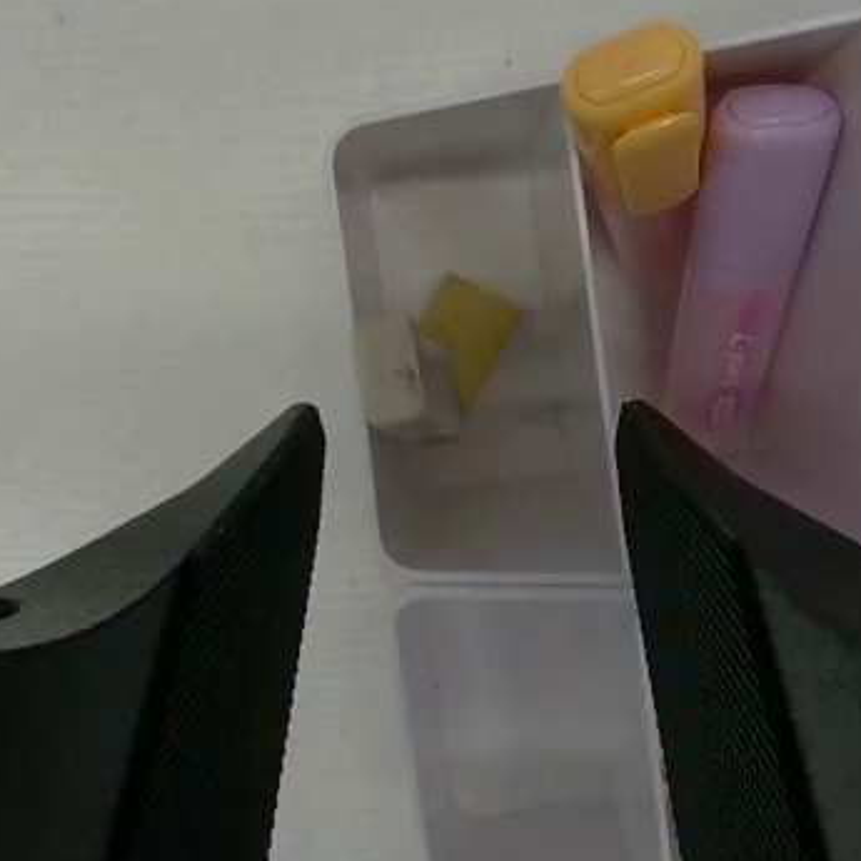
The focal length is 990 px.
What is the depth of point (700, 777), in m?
0.096
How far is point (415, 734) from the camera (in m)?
0.271
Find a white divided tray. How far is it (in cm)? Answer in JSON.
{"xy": [410, 148], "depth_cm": 21.6}
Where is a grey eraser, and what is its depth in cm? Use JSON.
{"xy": [403, 378], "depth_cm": 22.5}
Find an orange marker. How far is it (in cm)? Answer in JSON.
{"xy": [637, 116], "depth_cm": 15.7}
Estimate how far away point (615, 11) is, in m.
0.271
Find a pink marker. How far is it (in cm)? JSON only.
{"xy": [754, 255], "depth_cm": 19.7}
